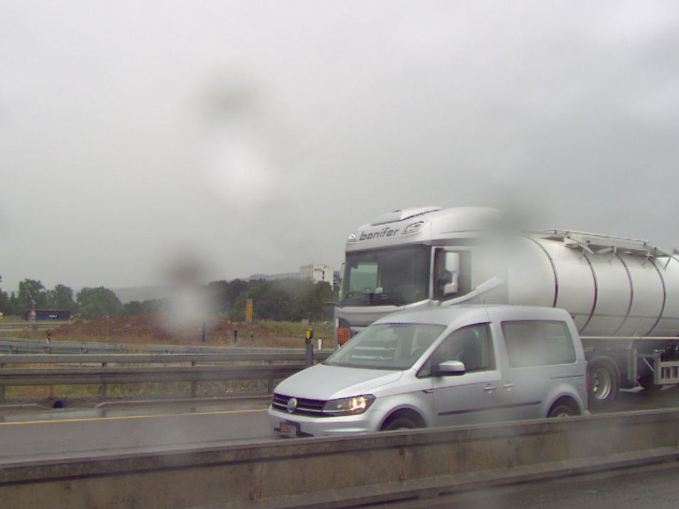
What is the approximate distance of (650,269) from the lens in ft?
55.0

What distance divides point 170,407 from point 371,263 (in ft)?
14.8

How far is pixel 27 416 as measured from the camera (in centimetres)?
1055

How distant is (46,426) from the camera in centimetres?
946

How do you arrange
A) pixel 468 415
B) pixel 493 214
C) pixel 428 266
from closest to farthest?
1. pixel 468 415
2. pixel 493 214
3. pixel 428 266

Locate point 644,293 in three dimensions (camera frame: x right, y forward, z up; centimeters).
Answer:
(647, 1651, -86)

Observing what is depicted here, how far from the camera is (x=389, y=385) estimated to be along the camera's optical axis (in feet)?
25.1

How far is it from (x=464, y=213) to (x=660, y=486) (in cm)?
604

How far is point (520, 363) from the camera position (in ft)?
28.7

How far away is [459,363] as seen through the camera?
815cm

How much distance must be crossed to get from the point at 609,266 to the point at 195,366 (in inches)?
349

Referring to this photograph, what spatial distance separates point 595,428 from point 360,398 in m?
2.64

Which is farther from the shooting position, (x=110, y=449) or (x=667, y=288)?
(x=667, y=288)

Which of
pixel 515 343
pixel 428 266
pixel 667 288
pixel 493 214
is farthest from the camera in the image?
pixel 667 288

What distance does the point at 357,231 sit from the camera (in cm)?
1384

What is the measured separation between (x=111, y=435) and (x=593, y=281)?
1038 cm

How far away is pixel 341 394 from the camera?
7.73 meters

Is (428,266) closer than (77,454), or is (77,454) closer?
(77,454)

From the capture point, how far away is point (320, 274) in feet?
44.9

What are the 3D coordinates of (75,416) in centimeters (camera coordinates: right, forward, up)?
(-416, 1069, -246)

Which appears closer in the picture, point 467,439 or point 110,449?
point 467,439

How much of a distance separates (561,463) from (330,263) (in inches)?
269

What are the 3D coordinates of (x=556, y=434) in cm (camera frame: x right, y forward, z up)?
(225, 780, -184)
